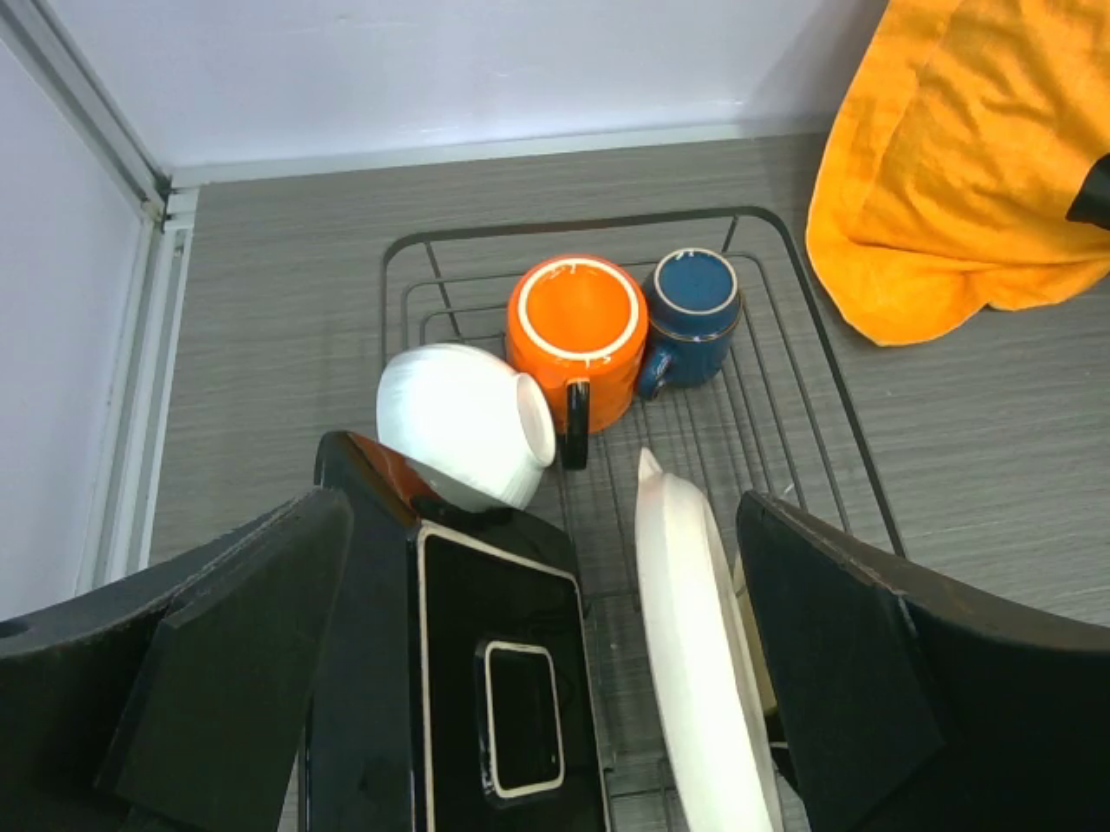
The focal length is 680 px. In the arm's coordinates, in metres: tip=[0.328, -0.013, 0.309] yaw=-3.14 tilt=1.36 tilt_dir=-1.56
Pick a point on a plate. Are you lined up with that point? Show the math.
Plate: pixel (703, 675)
Where the gripper would land if lowered vertically: (548, 646)
Gap right in the image: about 0.055 m
Gap up in the image: about -0.022 m
Image right, in the arm's axes = (cos(yaw), sin(yaw)) = (cos(-3.14), sin(-3.14)) = (-1.000, -0.002)
Image up, in the arm's axes = (-sin(yaw), cos(yaw)) = (0.002, -1.000)
Move = gap right * image right + gap up * image up = 0.055 * (-1.000, -0.002) + (-0.022) * (0.002, -1.000) = (-0.055, 0.022) m
New position = tip + move = (0.328, -0.013) + (-0.055, 0.022) = (0.273, 0.009) m
Distance to move = sqrt((-0.055)^2 + 0.022^2) = 0.059 m
Lined up (within 0.02 m)? 0.059 >= 0.02, so no
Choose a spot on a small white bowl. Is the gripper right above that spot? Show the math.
Small white bowl: pixel (469, 416)
Where the gripper would land if lowered vertically: (548, 646)
Gap right in the image: about -0.041 m
Gap up in the image: about 0.110 m
Image right, in the arm's axes = (cos(yaw), sin(yaw)) = (cos(-3.14), sin(-3.14)) = (-1.000, -0.002)
Image up, in the arm's axes = (-sin(yaw), cos(yaw)) = (0.002, -1.000)
Move = gap right * image right + gap up * image up = -0.041 * (-1.000, -0.002) + 0.110 * (0.002, -1.000) = (0.041, -0.110) m
New position = tip + move = (0.328, -0.013) + (0.041, -0.110) = (0.369, -0.123) m
Distance to move = sqrt(0.041^2 + (-0.110)^2) = 0.117 m
Lined up (within 0.02 m)? 0.117 >= 0.02, so no
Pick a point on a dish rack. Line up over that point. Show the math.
Dish rack: pixel (772, 425)
Where the gripper would land if lowered vertically: (548, 646)
Gap right in the image: about 0.156 m
Gap up in the image: about 0.167 m
Image right, in the arm's axes = (cos(yaw), sin(yaw)) = (cos(-3.14), sin(-3.14)) = (-1.000, -0.002)
Image up, in the arm's axes = (-sin(yaw), cos(yaw)) = (0.002, -1.000)
Move = gap right * image right + gap up * image up = 0.156 * (-1.000, -0.002) + 0.167 * (0.002, -1.000) = (-0.156, -0.167) m
New position = tip + move = (0.328, -0.013) + (-0.156, -0.167) = (0.172, -0.180) m
Distance to move = sqrt((-0.156)^2 + (-0.167)^2) = 0.229 m
Lined up before the move (within 0.02 m)? 0.229 >= 0.02, so no
